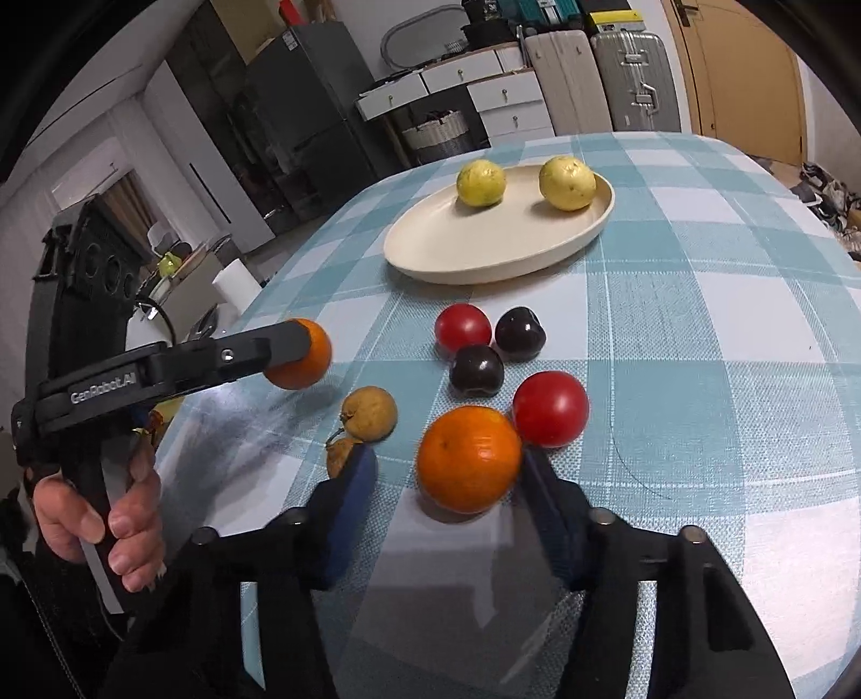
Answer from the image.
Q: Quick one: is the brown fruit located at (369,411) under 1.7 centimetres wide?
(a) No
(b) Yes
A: (a)
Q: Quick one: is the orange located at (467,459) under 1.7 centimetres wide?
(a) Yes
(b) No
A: (b)
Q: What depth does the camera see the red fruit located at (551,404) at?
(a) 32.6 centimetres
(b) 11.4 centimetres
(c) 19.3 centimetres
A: (b)
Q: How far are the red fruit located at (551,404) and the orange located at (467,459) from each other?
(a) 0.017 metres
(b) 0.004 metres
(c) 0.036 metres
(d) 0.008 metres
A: (c)
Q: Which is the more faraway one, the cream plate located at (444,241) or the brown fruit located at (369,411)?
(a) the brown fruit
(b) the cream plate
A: (b)
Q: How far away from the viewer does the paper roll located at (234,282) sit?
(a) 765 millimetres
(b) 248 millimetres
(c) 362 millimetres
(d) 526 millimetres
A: (d)
